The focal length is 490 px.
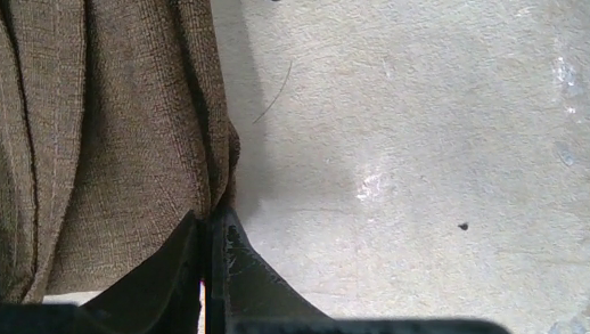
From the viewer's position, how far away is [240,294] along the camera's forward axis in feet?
0.280

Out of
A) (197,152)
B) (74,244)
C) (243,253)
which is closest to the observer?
(243,253)

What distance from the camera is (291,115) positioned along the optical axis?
0.484 ft

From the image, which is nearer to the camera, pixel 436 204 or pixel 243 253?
pixel 243 253

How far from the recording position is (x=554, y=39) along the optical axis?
0.137 m

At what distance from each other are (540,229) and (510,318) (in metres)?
0.034

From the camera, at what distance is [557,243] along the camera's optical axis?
6.39 inches

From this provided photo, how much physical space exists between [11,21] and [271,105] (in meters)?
0.079

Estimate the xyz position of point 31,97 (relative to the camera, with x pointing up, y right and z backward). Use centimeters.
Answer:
(2.1, -7.9, -13.6)

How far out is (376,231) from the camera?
0.163 metres

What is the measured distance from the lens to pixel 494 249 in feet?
0.537

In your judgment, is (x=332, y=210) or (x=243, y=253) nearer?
(x=243, y=253)

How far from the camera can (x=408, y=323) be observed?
36mm

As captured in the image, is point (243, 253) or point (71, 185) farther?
point (71, 185)

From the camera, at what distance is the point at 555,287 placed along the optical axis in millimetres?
169

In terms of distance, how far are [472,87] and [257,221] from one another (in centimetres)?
7.7

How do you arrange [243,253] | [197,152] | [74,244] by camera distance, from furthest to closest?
[74,244], [197,152], [243,253]

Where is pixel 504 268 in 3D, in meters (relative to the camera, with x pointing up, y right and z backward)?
(-0.032, 0.066, -0.167)

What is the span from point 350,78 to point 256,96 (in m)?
0.028

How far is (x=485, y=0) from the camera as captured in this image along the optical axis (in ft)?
0.438

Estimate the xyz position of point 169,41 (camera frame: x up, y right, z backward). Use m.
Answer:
(0.033, -0.033, -0.125)

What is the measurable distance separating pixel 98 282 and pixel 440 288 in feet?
0.377

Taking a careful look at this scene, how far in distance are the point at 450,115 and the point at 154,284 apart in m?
0.098
